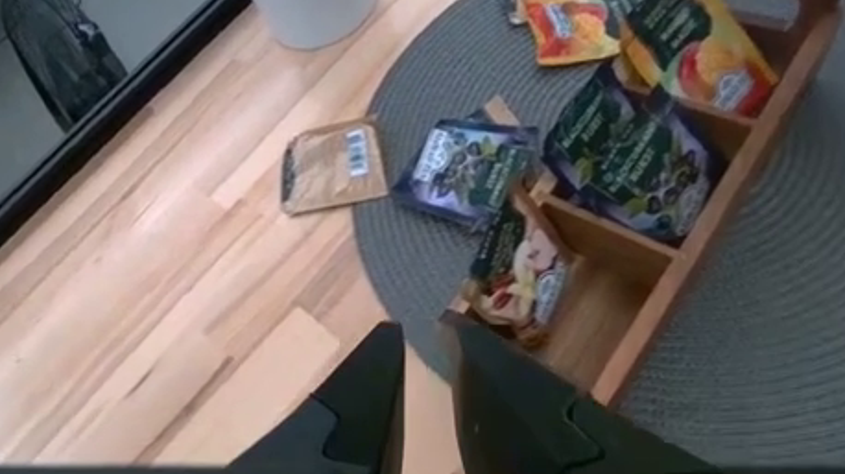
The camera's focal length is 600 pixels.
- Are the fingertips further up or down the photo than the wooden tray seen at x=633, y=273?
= down
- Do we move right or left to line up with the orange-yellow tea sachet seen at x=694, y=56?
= right
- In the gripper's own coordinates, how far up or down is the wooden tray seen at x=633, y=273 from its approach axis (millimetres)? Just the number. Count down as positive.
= 54
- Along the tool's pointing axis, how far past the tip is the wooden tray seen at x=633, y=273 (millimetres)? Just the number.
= 171
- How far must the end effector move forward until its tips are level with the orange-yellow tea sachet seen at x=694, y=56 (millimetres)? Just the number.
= 224
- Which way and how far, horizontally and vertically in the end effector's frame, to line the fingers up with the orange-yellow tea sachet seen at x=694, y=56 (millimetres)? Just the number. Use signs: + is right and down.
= [154, -44]
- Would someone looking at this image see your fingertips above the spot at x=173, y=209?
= no
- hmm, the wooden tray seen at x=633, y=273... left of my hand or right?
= right
